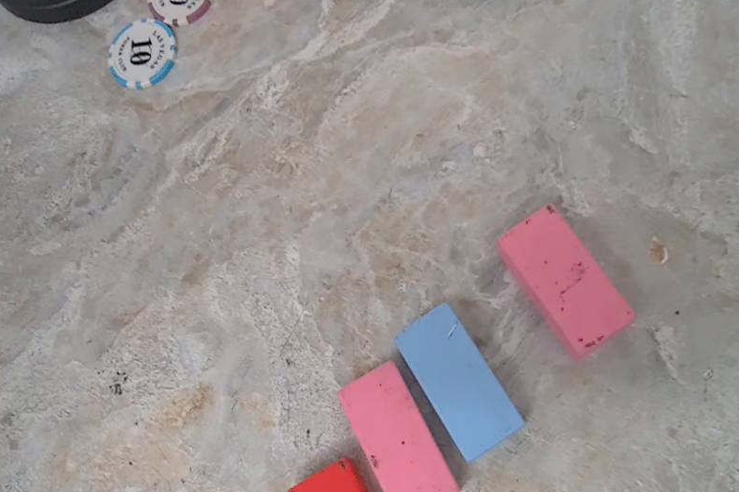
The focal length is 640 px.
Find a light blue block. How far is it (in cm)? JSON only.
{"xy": [470, 401], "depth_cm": 26.8}
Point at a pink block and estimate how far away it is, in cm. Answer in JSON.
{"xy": [414, 475], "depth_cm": 26.7}
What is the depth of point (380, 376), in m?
0.277
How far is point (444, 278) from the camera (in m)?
0.297
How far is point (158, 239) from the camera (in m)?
0.329
